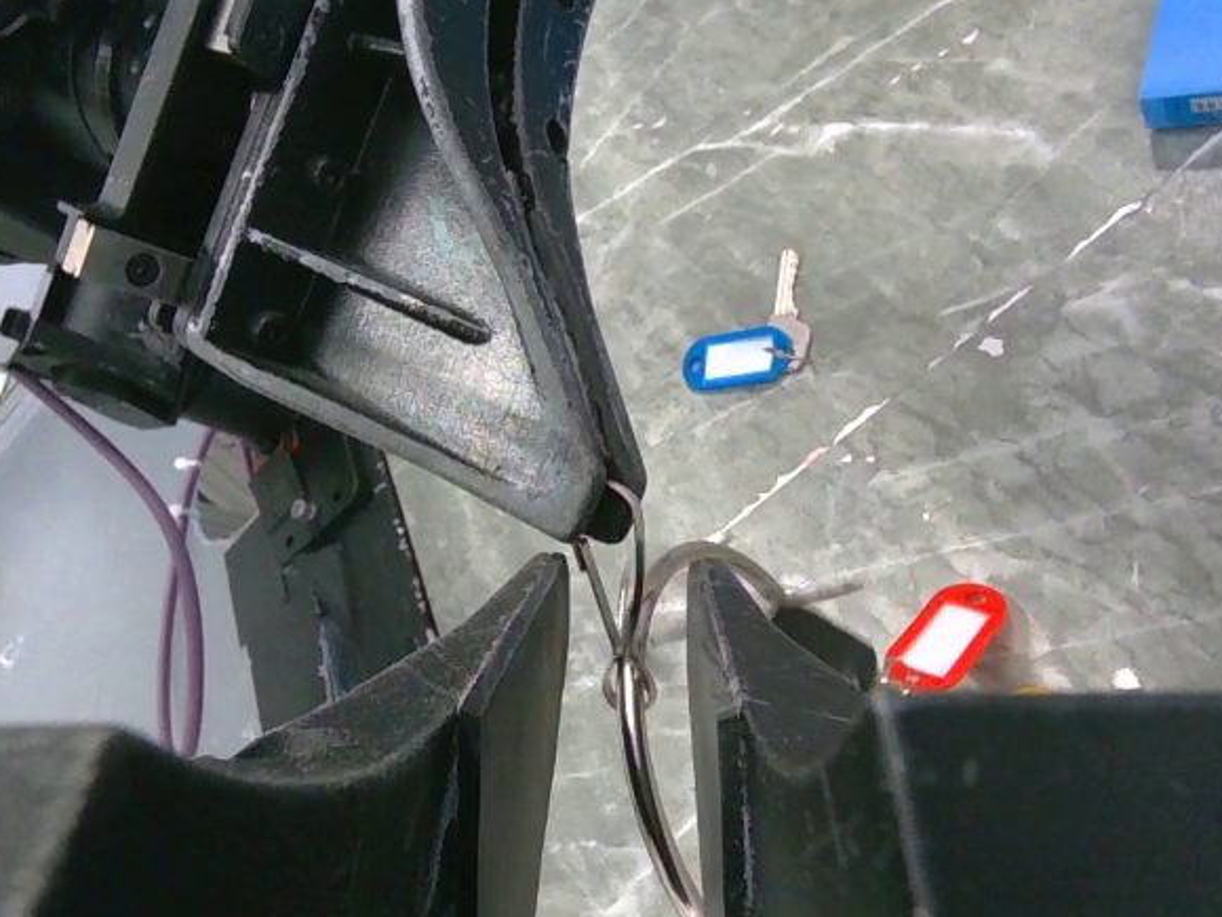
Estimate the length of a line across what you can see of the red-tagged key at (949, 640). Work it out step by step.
Physical size ≈ 2.0 cm
Opposite edges: (920, 616), (974, 662)
Apparent size = √((974 - 920)² + (662 - 616)²) = 71 px
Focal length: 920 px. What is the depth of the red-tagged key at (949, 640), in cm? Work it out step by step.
Depth = focal length × physical size / apparent size = 920 × 2.0 / 71 = 25.9 cm
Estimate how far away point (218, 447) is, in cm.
55.6
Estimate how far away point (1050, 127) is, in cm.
31.1
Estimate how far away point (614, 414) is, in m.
0.148
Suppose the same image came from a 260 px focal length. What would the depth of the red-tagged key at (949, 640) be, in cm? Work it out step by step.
Depth = focal length × physical size / apparent size = 260 × 2.0 / 71 = 7.3 cm
